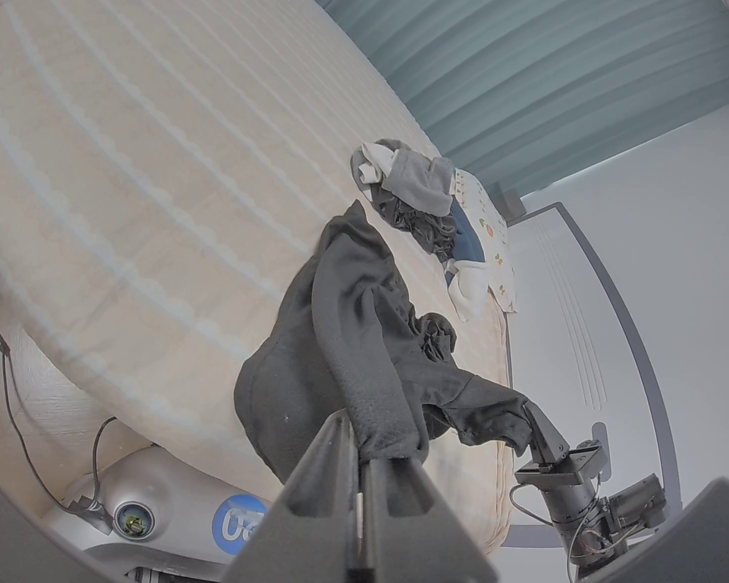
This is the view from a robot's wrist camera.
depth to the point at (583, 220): 102 centimeters
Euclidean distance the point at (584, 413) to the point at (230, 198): 91 centimeters
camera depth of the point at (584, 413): 54 centimeters
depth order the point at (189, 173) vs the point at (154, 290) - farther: the point at (189, 173)
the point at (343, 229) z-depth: 36 centimeters
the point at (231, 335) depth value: 23 centimeters
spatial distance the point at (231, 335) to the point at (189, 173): 18 centimeters
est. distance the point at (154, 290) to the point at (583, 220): 154 centimeters
